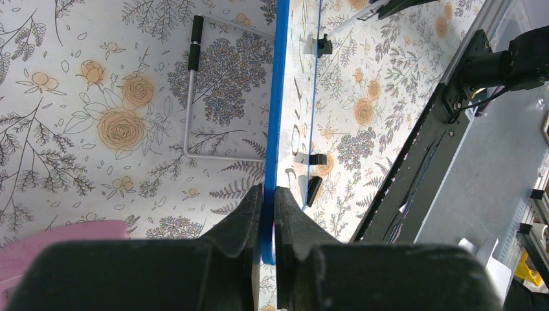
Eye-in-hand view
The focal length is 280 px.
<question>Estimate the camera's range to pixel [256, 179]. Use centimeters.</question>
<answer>33.7</answer>
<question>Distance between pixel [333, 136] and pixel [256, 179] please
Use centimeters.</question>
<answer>13.3</answer>
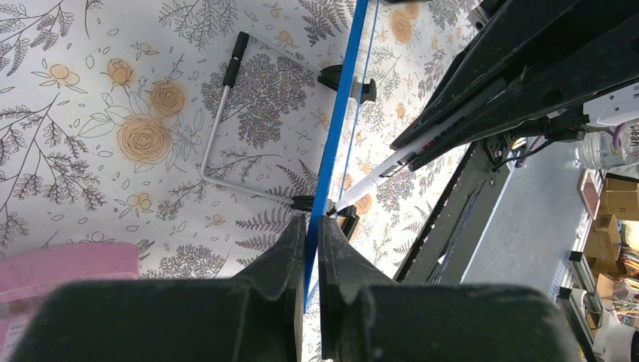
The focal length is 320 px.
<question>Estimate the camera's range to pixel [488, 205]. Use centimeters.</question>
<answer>59.0</answer>
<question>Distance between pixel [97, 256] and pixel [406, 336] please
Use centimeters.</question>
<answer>28.5</answer>
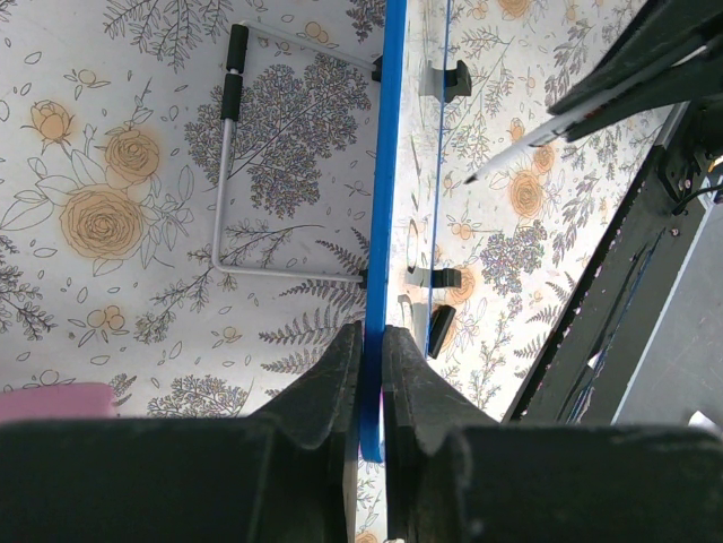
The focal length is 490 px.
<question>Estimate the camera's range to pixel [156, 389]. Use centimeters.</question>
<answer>28.3</answer>
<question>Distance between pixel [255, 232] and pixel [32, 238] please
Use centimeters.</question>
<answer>11.5</answer>
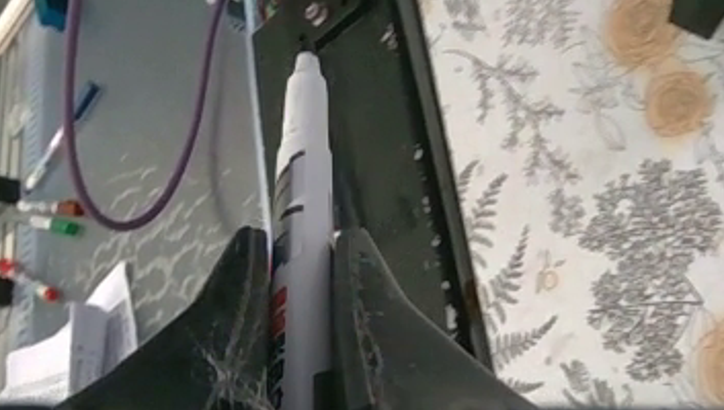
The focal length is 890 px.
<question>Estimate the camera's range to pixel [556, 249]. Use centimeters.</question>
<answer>39.0</answer>
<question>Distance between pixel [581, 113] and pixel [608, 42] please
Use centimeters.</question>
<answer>3.3</answer>
